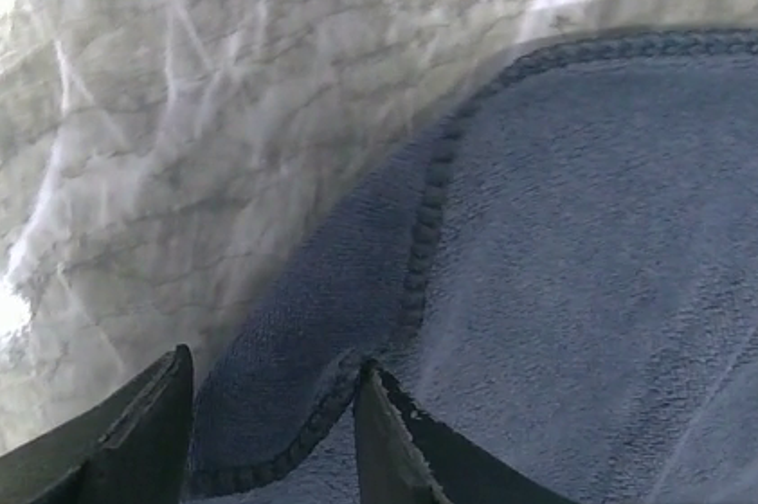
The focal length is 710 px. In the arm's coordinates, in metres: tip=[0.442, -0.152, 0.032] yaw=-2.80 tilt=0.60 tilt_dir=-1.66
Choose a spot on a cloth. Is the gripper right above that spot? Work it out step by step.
Cloth: pixel (613, 272)
Where the gripper would land: (258, 345)
Gap right in the image ≈ 0.090 m
Gap up in the image ≈ 0.011 m
Image right, in the arm's axes = (cos(yaw), sin(yaw)) = (cos(-2.80), sin(-2.80)) = (-0.942, -0.335)
Image up, in the arm's axes = (-sin(yaw), cos(yaw)) = (0.335, -0.942)
Move = gap right · image right + gap up · image up = 0.090 · (-0.942, -0.335) + 0.011 · (0.335, -0.942) = (-0.081, -0.041) m
Target = tip + move = (0.442, -0.152) + (-0.081, -0.041) = (0.361, -0.193) m
Length of the move = √((-0.081)² + (-0.041)²) = 0.091 m
Lined up (within 0.02 m)? 0.091 ≥ 0.02, so no
